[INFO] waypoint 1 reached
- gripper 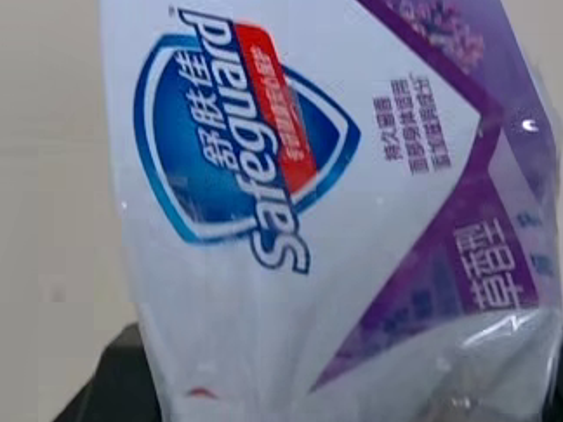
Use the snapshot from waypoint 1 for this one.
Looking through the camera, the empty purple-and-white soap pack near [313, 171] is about 8.3 cm away.
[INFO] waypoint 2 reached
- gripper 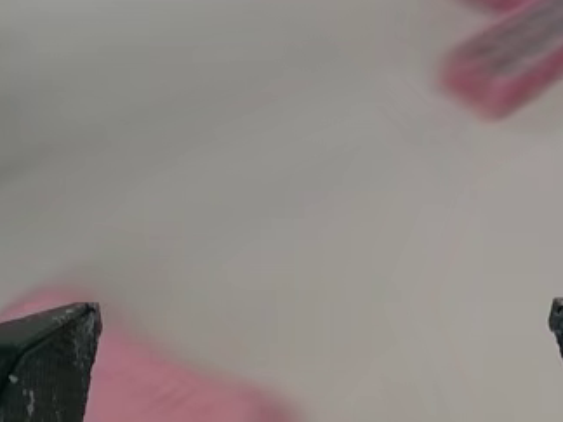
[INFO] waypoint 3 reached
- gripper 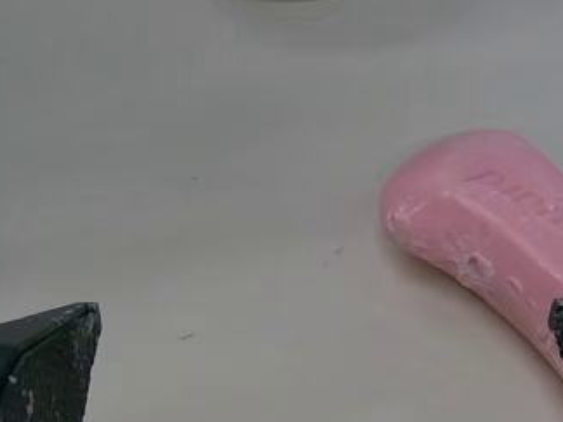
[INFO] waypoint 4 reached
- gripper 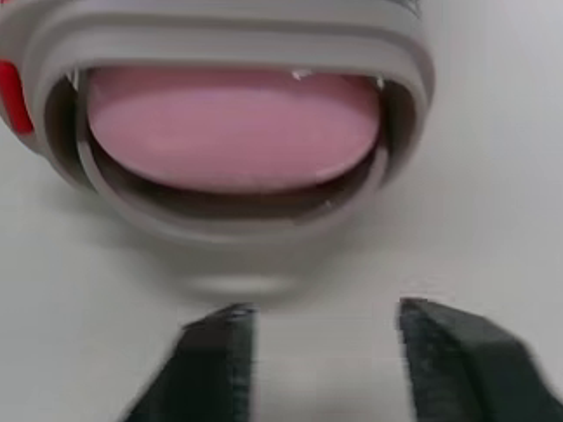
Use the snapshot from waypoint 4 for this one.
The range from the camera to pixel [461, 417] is 7.3 cm.
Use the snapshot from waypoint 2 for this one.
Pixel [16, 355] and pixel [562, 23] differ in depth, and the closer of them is pixel [16, 355].
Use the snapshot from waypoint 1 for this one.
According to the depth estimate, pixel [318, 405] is 6.6 cm from the camera.
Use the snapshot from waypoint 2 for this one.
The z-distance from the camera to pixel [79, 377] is 9.2 cm.
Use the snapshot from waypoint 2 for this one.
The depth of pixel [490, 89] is 28.6 cm.
